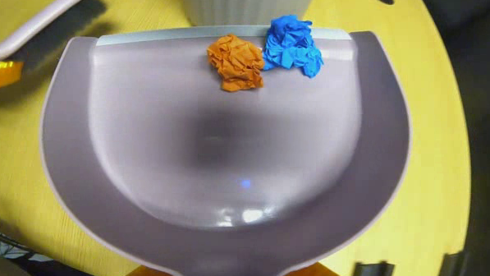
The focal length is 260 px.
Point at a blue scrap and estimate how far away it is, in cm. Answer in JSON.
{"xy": [291, 52], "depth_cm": 15.9}
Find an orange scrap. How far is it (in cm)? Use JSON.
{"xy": [233, 53], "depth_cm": 15.8}
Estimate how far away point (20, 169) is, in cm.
25.4
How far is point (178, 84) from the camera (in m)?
0.169
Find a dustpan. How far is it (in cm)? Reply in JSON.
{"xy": [222, 183], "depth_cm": 15.1}
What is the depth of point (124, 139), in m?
0.161
